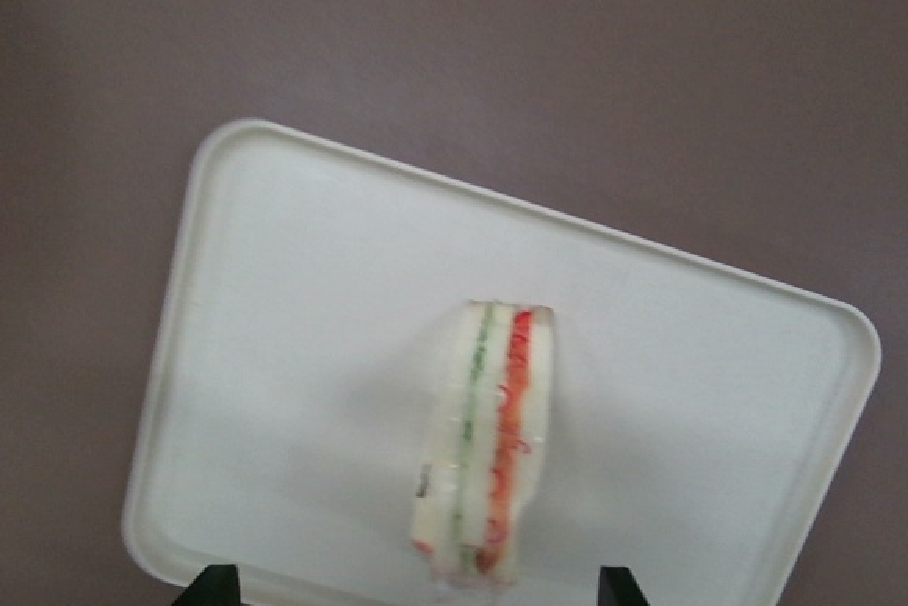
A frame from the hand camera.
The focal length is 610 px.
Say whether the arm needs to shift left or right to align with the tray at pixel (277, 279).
left
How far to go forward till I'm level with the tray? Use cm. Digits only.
18.2
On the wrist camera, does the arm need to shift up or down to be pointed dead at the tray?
up
